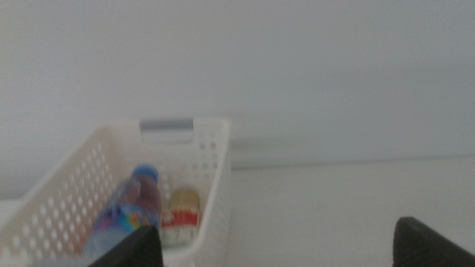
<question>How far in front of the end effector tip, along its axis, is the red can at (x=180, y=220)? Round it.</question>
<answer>I'd say 29 centimeters.</answer>
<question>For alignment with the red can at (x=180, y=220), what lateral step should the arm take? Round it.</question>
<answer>It's 11 centimeters left.</answer>
